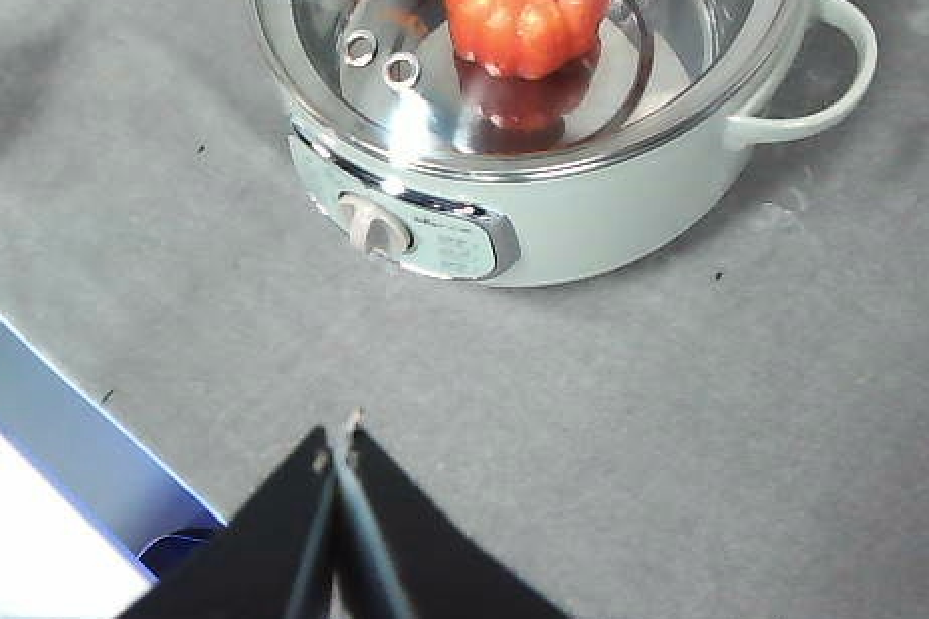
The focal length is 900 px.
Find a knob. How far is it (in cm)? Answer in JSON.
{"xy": [377, 232], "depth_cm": 40.7}
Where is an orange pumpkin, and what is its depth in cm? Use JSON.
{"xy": [529, 7], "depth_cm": 41.9}
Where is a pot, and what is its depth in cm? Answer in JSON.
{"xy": [439, 177], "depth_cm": 36.5}
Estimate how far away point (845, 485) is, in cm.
41.2
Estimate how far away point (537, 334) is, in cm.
46.7
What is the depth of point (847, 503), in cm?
40.9
